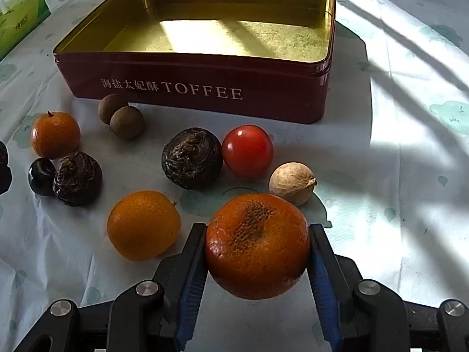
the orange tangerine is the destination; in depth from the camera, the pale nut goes closer
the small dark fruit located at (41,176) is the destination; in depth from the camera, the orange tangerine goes farther
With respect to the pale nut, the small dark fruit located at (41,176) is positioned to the left in the frame.
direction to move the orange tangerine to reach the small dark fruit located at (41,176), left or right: left
